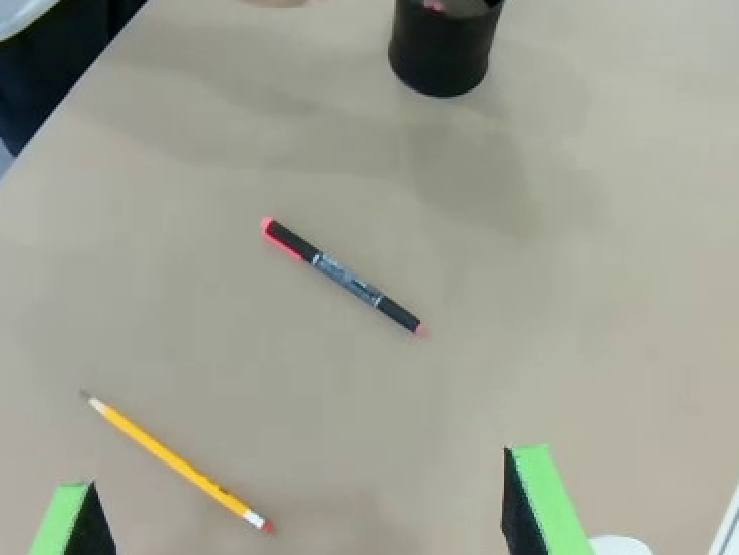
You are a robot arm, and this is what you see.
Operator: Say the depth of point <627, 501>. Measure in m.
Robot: Around 0.467 m.
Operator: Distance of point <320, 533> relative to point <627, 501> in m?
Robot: Looks like 0.211 m.
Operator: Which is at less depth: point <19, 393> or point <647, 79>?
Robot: Point <19, 393> is nearer.
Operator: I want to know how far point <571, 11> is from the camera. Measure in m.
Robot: The depth is 0.600 m.
